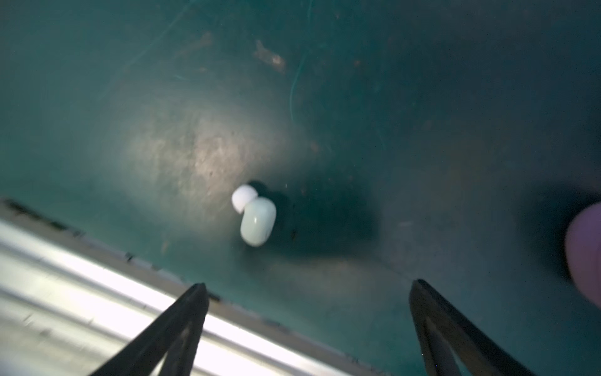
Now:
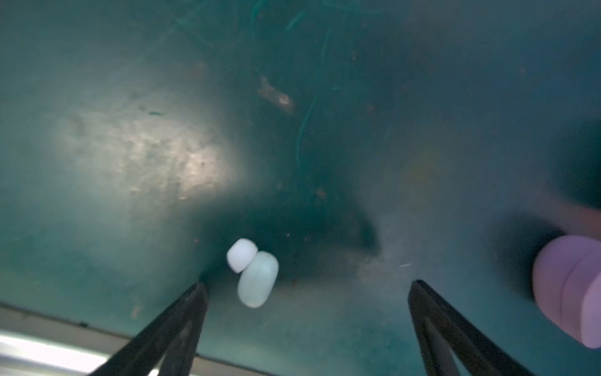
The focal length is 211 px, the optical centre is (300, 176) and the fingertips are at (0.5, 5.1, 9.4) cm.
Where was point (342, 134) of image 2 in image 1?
[331, 89]
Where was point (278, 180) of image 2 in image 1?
[275, 133]
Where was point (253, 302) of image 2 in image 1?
[253, 240]
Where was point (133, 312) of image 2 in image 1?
[163, 248]
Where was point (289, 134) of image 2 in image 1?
[282, 90]
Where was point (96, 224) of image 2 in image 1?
[134, 170]
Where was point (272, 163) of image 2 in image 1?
[269, 117]
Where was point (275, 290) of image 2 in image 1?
[276, 238]
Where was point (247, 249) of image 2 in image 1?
[248, 193]
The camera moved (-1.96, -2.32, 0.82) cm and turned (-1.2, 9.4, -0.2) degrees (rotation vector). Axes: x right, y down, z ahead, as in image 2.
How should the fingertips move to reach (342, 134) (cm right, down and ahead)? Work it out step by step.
Match in image 1: (331, 89)
Lens distortion: small
Corrected for the turn = (331, 89) rotated by (1.2, -9.4, 0.2) degrees = (297, 85)
Parallax in y = 85 - 134 = -49 px
Pixels from centre = 85 - 176 = -91 px
Depth = (focal length * move down - pixels from centre * move ahead) / parallax = (211 * (-2.32) - (-91) * 0.82) / (-49) = (-489.52 - (-74.62)) / (-49) = -414.9 / (-49) = 8.5 cm
Right of the camera ≈ 1.7 cm
Down from the camera ≈ -1.5 cm
From the fingertips = (right, down, depth) - fingertips = (1.7, -1.5, 8.5) - (0.5, 5.1, 9.4) = (1.2, -6.6, -0.9) cm
Between the fingers? no
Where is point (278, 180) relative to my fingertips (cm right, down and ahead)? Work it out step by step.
Match in image 1: (275, 133)
Lens distortion: small
Corrected for the turn = (275, 133) rotated by (1.2, -9.4, 0.2) degrees = (239, 127)
Parallax in y = 127 - 180 = -53 px
Pixels from centre = 127 - 176 = -49 px
Depth = (focal length * move down - pixels from centre * move ahead) / parallax = (211 * (-2.32) - (-49) * 0.82) / (-53) = (-489.52 - (-40.18)) / (-53) = -449.34 / (-53) = 8.5 cm
Right of the camera = (x - centre x) * depth / focal length = (278 - 300) * 8.5 / 211 = -0.9 cm
Down from the camera = (y - centre y) * depth / focal length = (180 - 176) * 8.5 / 211 = 0.2 cm
From the fingertips = (right, down, depth) - fingertips = (-0.9, 0.2, 8.5) - (0.5, 5.1, 9.4) = (-1.4, -4.9, -0.9) cm
Between the fingers? no
